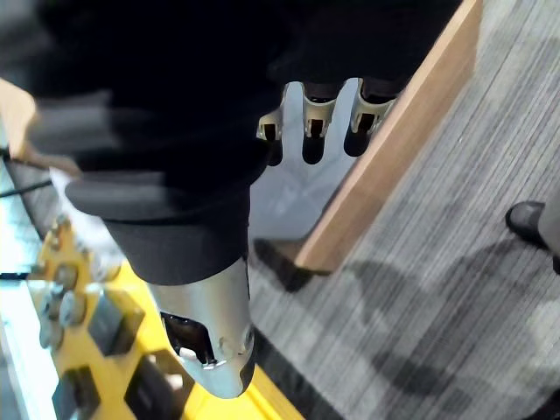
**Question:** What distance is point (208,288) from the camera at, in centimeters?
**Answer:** 7.3 cm

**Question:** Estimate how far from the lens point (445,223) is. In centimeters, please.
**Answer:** 54.2 cm

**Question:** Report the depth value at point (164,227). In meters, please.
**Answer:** 0.061 m

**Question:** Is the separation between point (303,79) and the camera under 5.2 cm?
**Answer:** No

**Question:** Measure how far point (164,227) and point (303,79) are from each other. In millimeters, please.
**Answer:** 49 mm

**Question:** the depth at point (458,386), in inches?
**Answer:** 18.9 in

